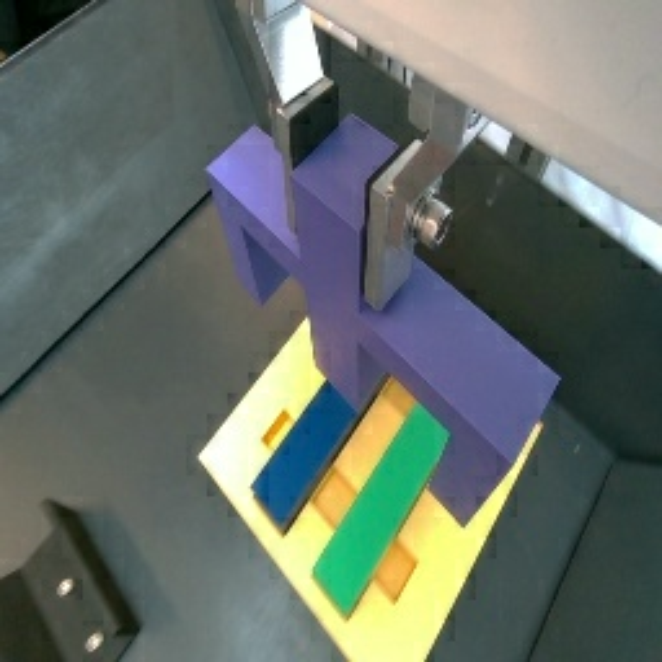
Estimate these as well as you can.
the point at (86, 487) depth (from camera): 16.7 inches.
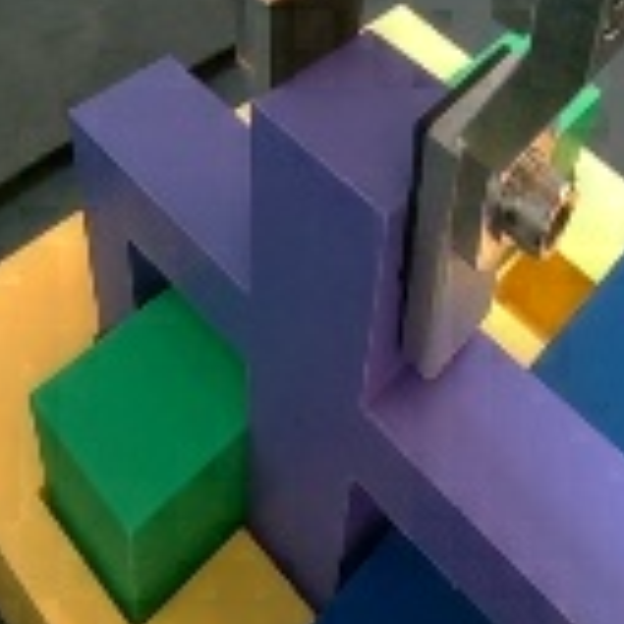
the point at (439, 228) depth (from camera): 4.5 inches.
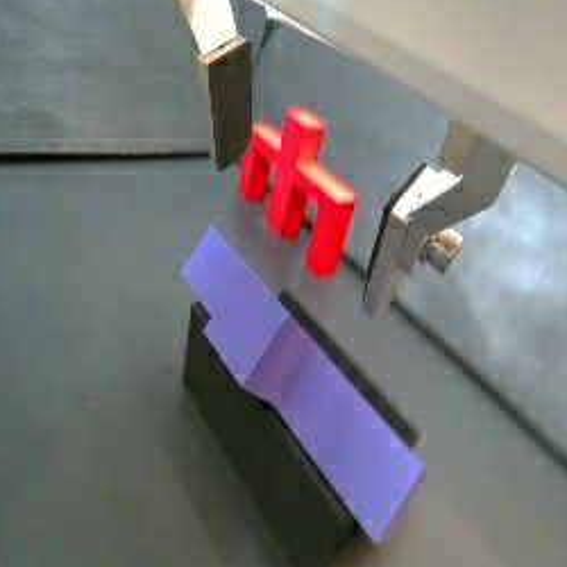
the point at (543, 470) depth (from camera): 10.8 inches.
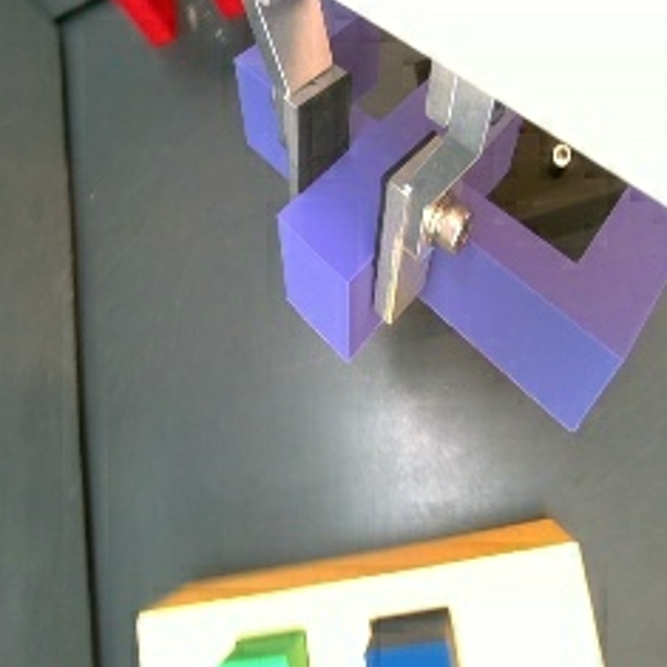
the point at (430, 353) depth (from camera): 10.9 inches.
